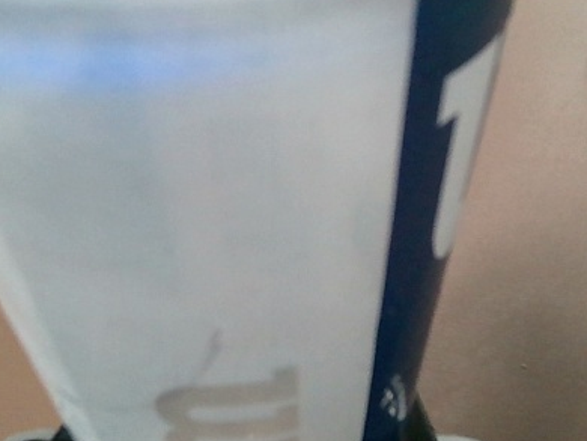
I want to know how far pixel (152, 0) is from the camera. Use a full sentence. The z-distance from the camera to pixel (152, 0) is 7.1 cm.
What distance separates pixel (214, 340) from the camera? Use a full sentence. The estimated depth of pixel (214, 340) from the camera is 9.5 cm.
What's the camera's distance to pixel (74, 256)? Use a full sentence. In camera coordinates, pixel (74, 256) has a depth of 8.7 cm.
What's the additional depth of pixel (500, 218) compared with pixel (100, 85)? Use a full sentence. Pixel (500, 218) is farther from the camera than pixel (100, 85) by 34.2 cm.
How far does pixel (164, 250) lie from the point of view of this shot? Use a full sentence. The image puts pixel (164, 250) at a depth of 8.6 cm.
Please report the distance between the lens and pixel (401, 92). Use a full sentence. In camera coordinates, pixel (401, 92) has a depth of 8.5 cm.
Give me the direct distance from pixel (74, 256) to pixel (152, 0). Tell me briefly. Straight-line distance, pixel (74, 256) to pixel (152, 0): 3.9 cm.
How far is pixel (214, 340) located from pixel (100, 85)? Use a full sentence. The segment joining pixel (214, 340) and pixel (100, 85) has a length of 4.4 cm.
